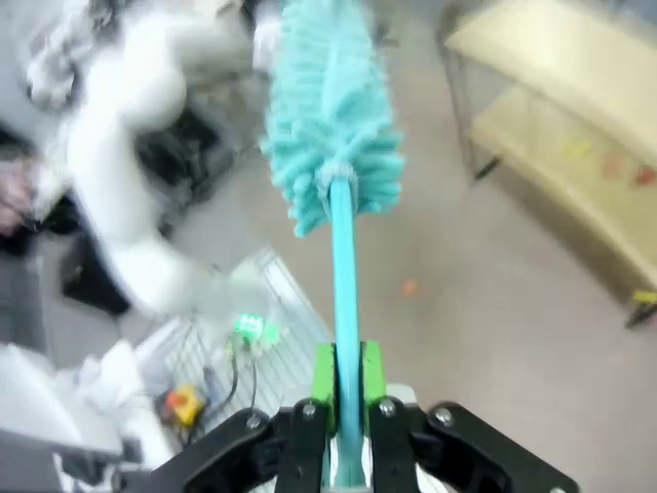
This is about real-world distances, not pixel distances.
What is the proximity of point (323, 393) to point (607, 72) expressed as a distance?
1.354 ft

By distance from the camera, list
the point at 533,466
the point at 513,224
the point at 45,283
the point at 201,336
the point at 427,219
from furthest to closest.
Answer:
the point at 45,283
the point at 201,336
the point at 427,219
the point at 513,224
the point at 533,466

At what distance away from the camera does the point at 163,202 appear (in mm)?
2193

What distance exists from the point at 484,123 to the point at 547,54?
20.8 centimetres

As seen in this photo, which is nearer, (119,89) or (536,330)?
(119,89)

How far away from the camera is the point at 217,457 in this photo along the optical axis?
3.34 inches

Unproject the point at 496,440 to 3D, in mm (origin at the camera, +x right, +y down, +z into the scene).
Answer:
(47, 52, 87)

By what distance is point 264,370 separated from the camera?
2.752ft

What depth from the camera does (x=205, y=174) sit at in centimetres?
223.7

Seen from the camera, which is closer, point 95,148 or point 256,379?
point 95,148

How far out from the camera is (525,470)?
0.07 meters

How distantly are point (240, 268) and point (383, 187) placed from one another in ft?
2.70

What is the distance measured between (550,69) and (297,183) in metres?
0.33

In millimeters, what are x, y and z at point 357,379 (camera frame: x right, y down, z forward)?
(12, 47, 134)

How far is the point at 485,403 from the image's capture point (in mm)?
519

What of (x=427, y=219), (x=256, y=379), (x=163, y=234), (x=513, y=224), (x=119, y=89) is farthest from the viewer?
(x=163, y=234)

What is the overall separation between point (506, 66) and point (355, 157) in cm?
30.4

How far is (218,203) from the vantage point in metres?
2.18

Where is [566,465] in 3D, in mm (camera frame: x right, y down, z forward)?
(373, 330, 424)

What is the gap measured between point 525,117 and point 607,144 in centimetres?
14.0

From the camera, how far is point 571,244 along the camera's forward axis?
21.48 inches

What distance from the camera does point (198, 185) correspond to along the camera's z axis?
227.1cm

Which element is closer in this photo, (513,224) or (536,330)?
(536,330)
